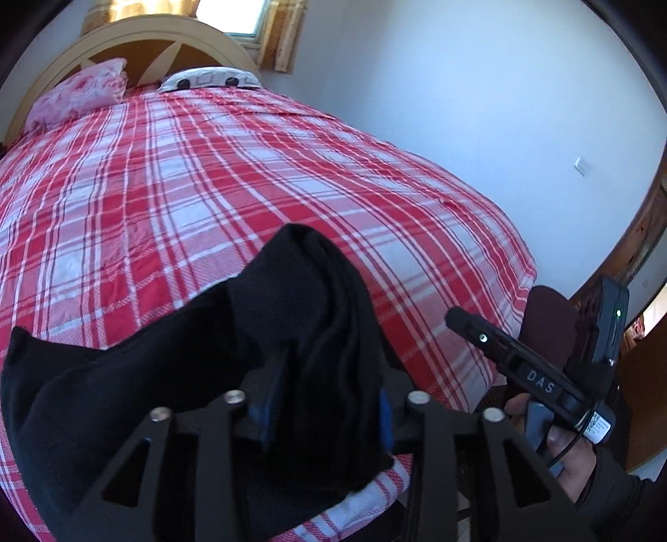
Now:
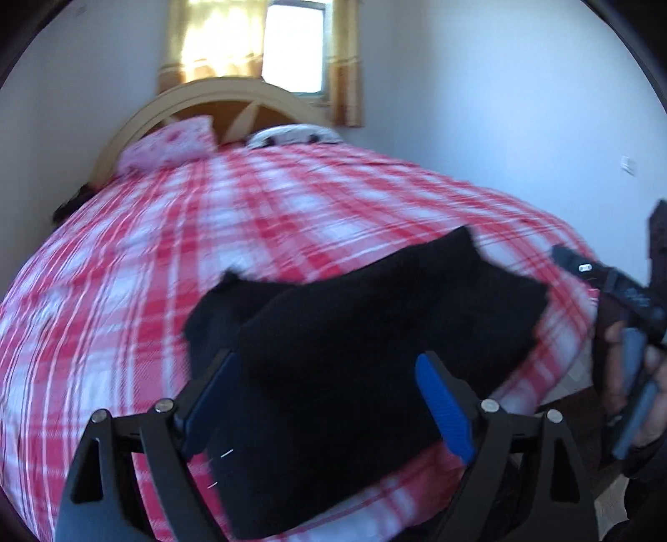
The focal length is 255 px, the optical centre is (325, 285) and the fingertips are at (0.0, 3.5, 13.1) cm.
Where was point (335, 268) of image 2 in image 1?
[159, 282]
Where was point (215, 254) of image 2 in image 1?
[53, 258]
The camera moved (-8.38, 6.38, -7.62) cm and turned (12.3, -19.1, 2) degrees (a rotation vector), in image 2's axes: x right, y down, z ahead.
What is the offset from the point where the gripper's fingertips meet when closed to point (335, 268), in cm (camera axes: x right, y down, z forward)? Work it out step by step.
In image 1: (159, 282)
Lens distortion: too large to triangulate
Depth by eye ≈ 29.5 cm
Right of the camera = (x − centre x) × depth ÷ focal length = (335 − 325) × 29.5 ÷ 255 = 1.2 cm
Down from the camera = (y − centre y) × depth ÷ focal length = (268 − 285) × 29.5 ÷ 255 = -2.0 cm
Offset = (right, down, depth) − fingertips = (1.2, -2.0, 29.5) − (0.0, 3.5, 13.1) = (1.2, -5.5, 16.4) cm
Between the fingers? no
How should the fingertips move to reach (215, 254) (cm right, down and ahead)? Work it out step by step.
In image 1: (53, 258)
Lens distortion: too large to triangulate
Depth by eye ≈ 32.9 cm
Right of the camera ≈ -15.3 cm
Down from the camera ≈ -4.2 cm
Offset = (right, down, depth) − fingertips = (-15.3, -4.2, 32.9) − (0.0, 3.5, 13.1) = (-15.3, -7.7, 19.8) cm
Between the fingers? no
